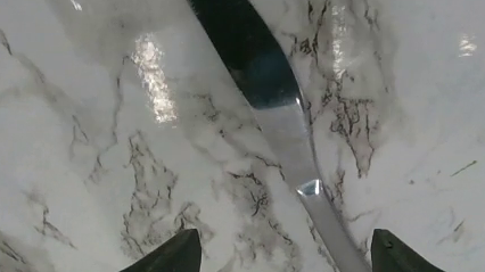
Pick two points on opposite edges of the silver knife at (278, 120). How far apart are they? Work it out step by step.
Real size ~ 2.0 cm
Edges: (262, 130), (304, 106)
Size in pixels = sqrt((304 - 262)**2 + (130 - 106)**2) = 48 px
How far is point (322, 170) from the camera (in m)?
0.202
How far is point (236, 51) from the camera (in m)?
0.166
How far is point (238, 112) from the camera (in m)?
0.181
